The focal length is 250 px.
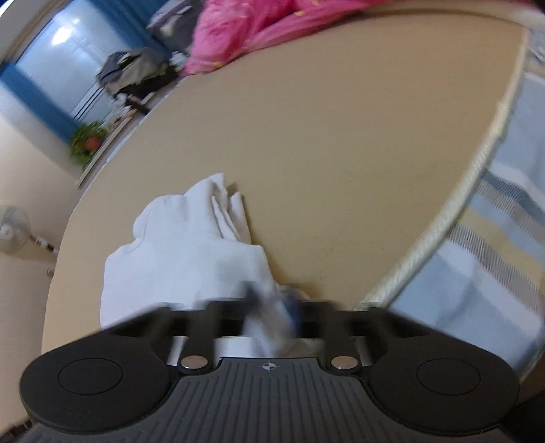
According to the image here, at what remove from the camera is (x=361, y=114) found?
0.982 ft

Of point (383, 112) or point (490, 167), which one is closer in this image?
point (490, 167)

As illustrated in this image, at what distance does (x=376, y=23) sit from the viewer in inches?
18.02

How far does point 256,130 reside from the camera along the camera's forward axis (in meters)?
0.413

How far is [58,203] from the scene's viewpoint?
5.288ft

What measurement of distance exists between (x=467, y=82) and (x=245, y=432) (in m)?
0.404

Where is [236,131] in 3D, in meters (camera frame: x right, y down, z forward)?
(-0.071, -0.183, 0.453)

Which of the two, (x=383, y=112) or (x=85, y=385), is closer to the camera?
(x=85, y=385)

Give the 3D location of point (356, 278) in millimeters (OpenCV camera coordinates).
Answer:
(66, 40, 197)

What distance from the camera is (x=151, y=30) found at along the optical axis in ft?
5.088

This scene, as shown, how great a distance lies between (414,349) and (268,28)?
96.6 centimetres

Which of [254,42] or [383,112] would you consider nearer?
[383,112]

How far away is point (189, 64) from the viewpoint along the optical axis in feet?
4.067

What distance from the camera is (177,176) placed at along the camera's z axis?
490 millimetres

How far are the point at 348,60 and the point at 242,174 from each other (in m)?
0.319

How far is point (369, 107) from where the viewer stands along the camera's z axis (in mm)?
298

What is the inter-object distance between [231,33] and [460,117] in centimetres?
90.5

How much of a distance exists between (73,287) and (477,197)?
2.965 feet

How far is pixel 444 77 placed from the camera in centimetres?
25.4

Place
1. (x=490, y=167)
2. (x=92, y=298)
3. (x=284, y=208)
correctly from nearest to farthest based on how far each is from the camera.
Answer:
(x=490, y=167) → (x=284, y=208) → (x=92, y=298)

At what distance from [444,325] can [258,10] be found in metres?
1.005

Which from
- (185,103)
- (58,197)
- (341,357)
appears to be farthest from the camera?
(58,197)

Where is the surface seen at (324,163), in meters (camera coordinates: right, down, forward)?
(0.057, -0.075, 0.285)
